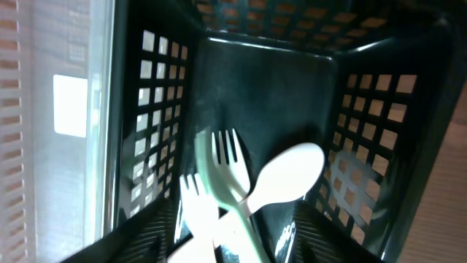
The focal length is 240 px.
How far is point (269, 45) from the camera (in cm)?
16.1
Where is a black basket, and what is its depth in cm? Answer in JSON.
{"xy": [334, 73], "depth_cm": 16.2}
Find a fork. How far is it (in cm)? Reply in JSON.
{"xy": [198, 203], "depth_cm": 16.5}
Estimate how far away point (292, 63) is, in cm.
16.3
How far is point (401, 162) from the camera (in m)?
0.096
